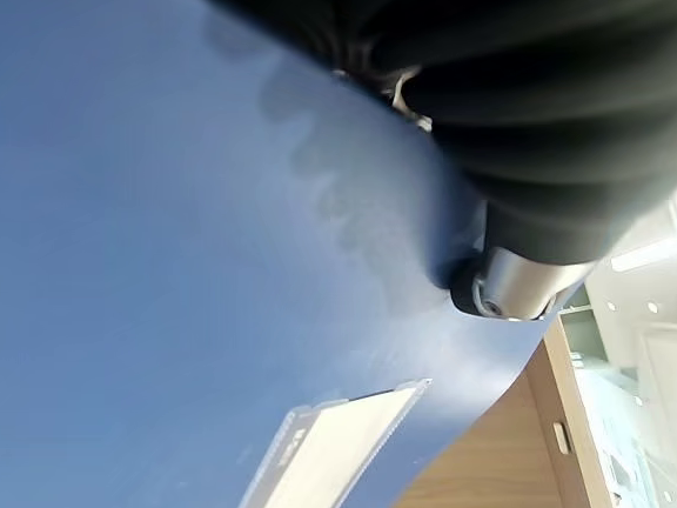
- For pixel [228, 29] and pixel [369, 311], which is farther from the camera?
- Pixel [369, 311]
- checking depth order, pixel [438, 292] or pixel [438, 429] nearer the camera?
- Pixel [438, 292]
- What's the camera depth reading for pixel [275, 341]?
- 8.8 cm
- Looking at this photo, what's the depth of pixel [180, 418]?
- 8.6 cm
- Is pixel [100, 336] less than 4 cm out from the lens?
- Nope
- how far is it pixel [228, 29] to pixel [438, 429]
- 17.2 cm
